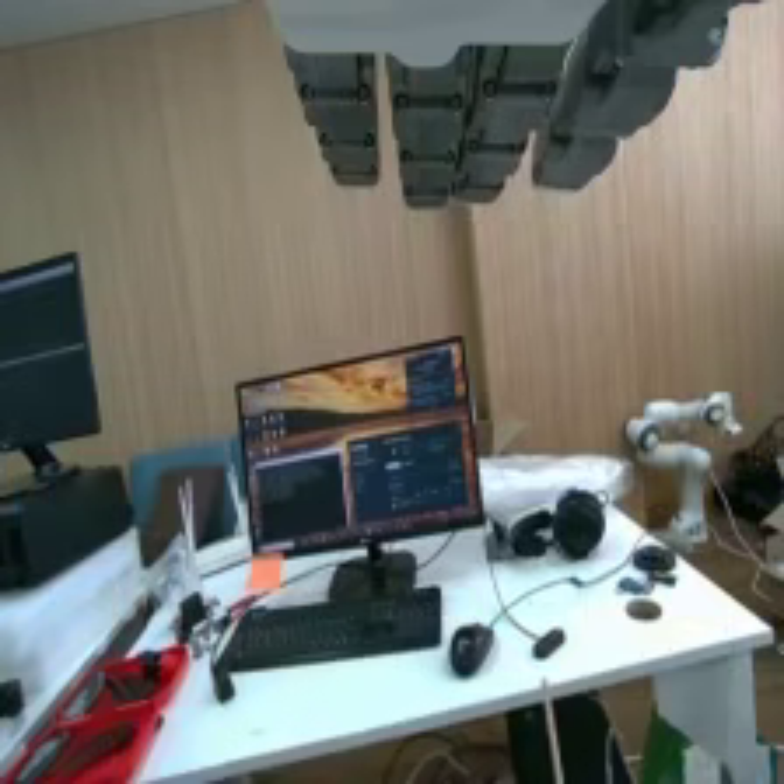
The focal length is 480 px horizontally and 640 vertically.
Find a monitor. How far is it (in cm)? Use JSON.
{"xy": [369, 453], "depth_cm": 106.5}
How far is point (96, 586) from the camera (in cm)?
111.8
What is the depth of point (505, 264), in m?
2.45
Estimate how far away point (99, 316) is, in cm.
252.9
